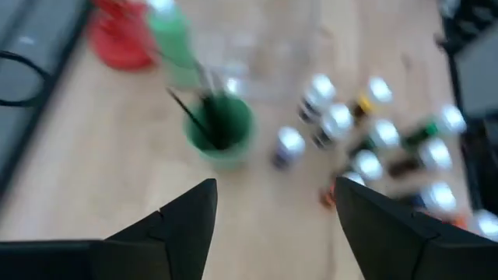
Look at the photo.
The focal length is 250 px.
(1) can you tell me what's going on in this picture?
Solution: it's a blurry view past two dark gripper fingers of a pale tabletop with a green cup holding dark sticks, a group of small bottles with whitish caps, a light green bottle and something red near the top left.
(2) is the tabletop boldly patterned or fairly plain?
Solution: fairly plain, like pale wood
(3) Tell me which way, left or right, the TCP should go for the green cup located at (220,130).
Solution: Left
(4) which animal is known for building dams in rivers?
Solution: the beaver
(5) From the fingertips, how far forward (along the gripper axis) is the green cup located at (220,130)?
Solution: About 24.5cm
